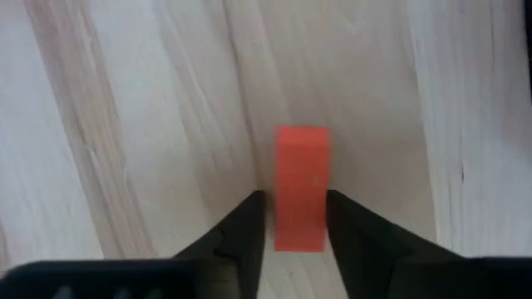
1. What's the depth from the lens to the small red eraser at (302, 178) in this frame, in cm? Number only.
9.4
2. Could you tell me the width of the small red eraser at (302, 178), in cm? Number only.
1.8
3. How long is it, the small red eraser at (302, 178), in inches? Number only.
1.8
